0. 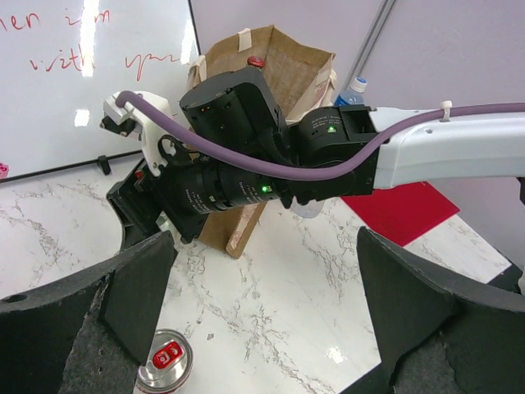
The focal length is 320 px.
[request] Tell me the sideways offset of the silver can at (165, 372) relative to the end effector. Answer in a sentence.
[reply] Seen from the wrist camera, the silver can at (165, 372) is offset from the fingertips by 0.083m to the left.
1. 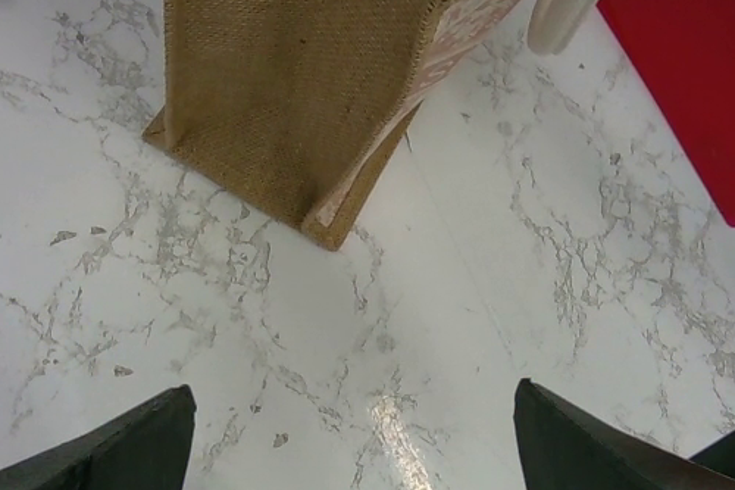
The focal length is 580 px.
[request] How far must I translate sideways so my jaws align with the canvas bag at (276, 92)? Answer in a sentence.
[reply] For the fingers to line up with the canvas bag at (276, 92), the hand should shift 0.043m to the left.
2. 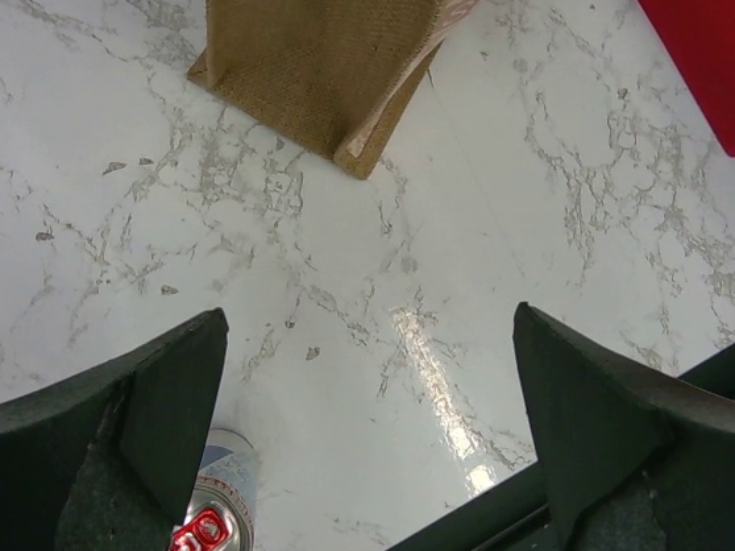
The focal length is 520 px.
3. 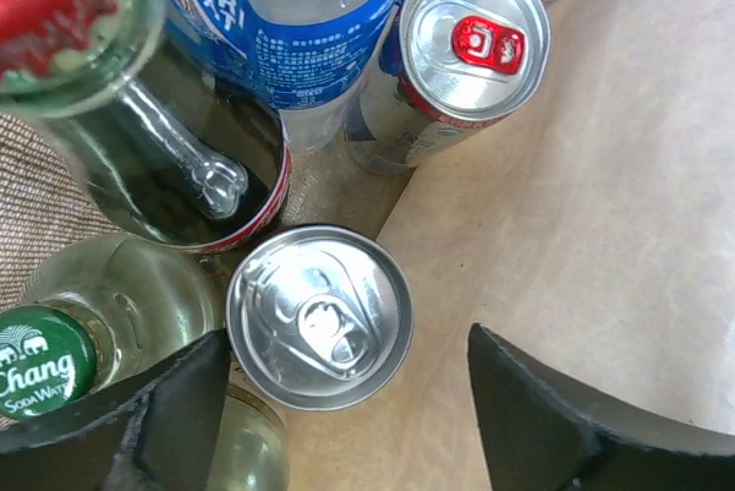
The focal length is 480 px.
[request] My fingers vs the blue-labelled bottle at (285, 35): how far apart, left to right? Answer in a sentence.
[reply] The left-right offset of the blue-labelled bottle at (285, 35) with respect to the end effector is 0.016m to the left.
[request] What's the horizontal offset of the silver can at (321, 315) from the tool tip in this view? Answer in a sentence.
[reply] To be in line with the silver can at (321, 315), the fingertips should slide 0.007m to the left.
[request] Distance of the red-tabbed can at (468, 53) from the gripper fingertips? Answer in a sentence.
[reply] The red-tabbed can at (468, 53) sits 0.100m from the gripper's fingertips.
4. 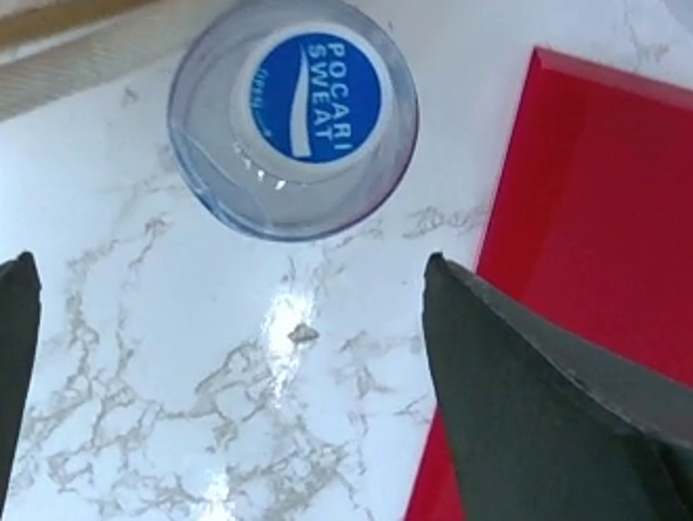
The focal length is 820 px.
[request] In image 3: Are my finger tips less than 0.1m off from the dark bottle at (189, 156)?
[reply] Yep.
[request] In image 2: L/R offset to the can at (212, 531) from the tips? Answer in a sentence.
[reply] Compared with the fingertips, the can at (212, 531) sits off to the side by 0.062m to the left.
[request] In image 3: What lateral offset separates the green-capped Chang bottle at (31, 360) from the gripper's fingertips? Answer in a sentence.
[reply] Laterally, the green-capped Chang bottle at (31, 360) lies away from the gripper tips by 0.070m to the left.
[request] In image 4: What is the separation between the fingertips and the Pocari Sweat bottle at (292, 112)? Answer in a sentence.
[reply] The gap from the gripper tips to the Pocari Sweat bottle at (292, 112) is around 0.033m.
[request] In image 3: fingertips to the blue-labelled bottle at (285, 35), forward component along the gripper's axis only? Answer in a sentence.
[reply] The approach-axis offset between the TCP and the blue-labelled bottle at (285, 35) is 0.046m.
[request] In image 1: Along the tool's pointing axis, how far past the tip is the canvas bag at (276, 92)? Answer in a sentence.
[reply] The fingertips would draw even with the canvas bag at (276, 92) after a forward move of 0.222m.
